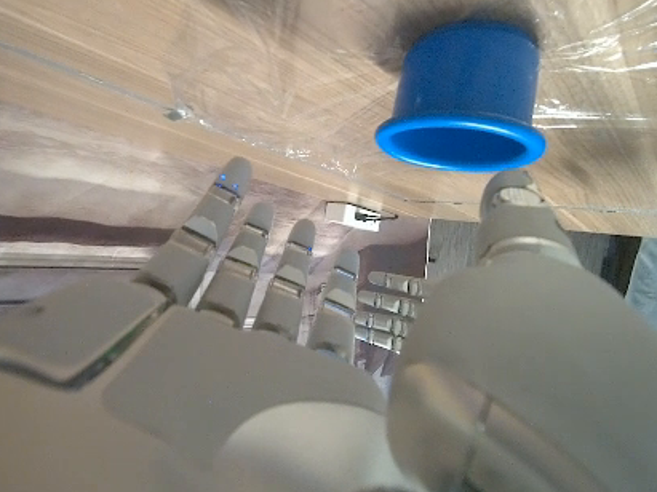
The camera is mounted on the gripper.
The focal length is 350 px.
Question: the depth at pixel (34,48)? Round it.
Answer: 27 centimetres

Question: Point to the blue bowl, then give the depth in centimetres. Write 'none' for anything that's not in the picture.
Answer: (462,95), 16 centimetres

